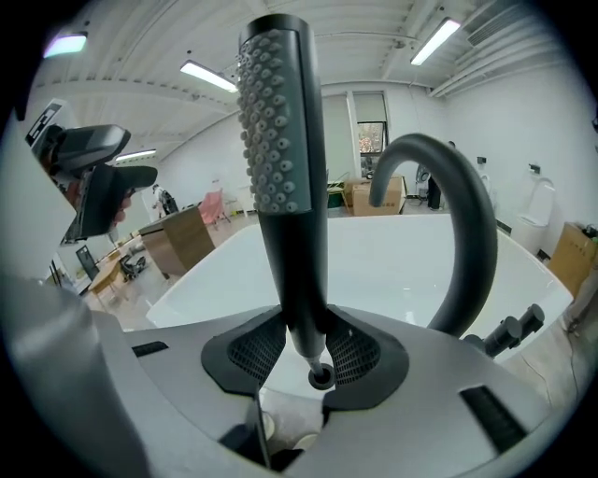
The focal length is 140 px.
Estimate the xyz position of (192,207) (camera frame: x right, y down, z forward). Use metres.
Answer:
(-1.162, -0.309, 1.216)

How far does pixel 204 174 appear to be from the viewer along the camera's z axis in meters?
3.50

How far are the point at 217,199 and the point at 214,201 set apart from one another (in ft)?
0.25

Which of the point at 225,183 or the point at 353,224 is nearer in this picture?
the point at 353,224

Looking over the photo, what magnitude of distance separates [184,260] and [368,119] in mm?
4119

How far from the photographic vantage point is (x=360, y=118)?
250.7 centimetres

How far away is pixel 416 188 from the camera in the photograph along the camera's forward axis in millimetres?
2722

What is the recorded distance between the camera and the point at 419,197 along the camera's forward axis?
2704mm

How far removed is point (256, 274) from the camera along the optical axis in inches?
31.33

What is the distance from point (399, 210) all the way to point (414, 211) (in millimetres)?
515

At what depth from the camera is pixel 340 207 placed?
9.296 ft

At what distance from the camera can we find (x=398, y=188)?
5.849ft

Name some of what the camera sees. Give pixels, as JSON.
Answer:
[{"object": "spout", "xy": [460, 232]}]

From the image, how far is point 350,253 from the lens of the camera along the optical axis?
2.503ft

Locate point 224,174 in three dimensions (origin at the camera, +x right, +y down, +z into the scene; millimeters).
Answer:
(-2262, -1780, 3444)

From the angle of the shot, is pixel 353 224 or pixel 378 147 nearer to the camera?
pixel 353 224

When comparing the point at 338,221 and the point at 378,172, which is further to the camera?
the point at 338,221

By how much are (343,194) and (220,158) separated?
347.8 cm
